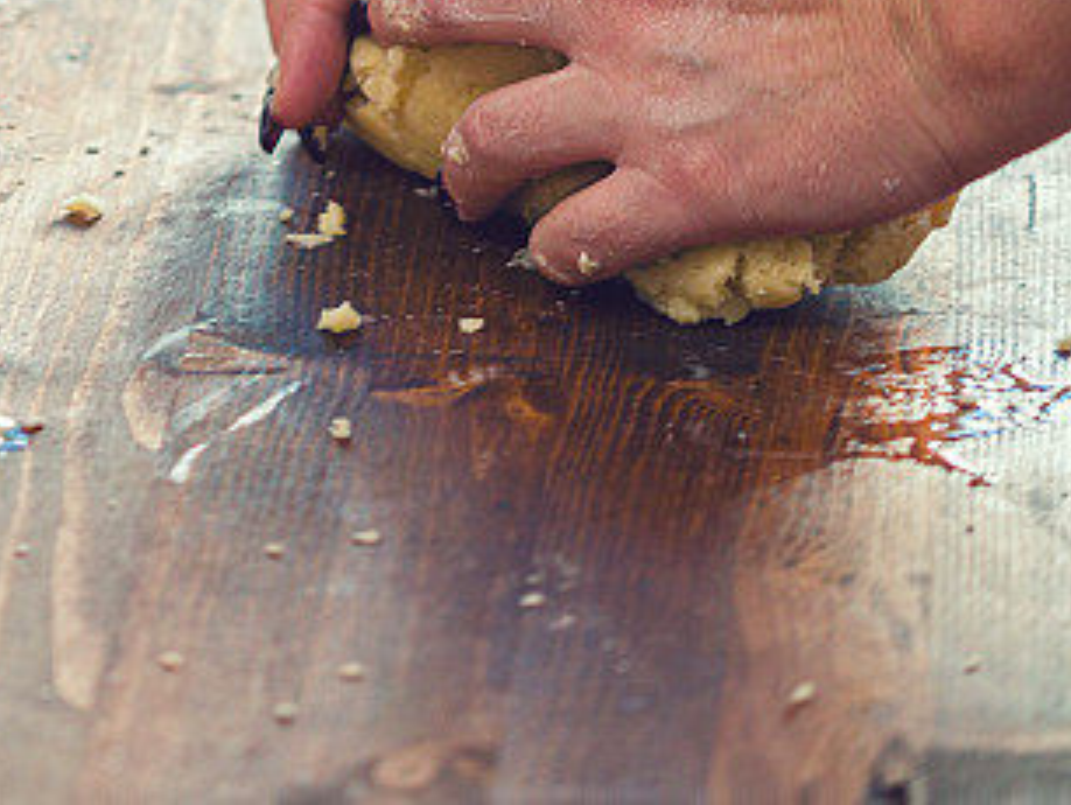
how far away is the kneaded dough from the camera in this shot 4.3 feet.
